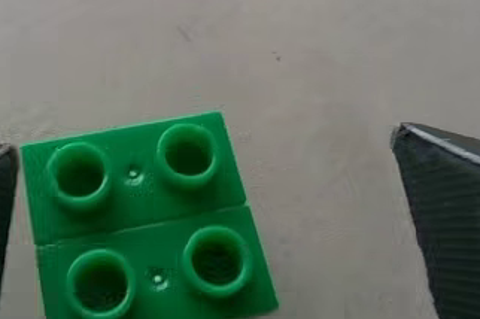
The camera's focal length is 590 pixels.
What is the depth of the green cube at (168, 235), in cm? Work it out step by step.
Actual size: about 3.5 cm
Opposite edges: (37, 259), (253, 221)
Size in pixels = sqrt((253 - 37)^2 + (259 - 221)^2) = 219 px
Distance from the camera = focal length * actual size / size in pixels = 590 * 3.5 / 219 = 9.4 cm
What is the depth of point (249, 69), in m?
0.155
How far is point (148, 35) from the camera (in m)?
0.159
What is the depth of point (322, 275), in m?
0.128
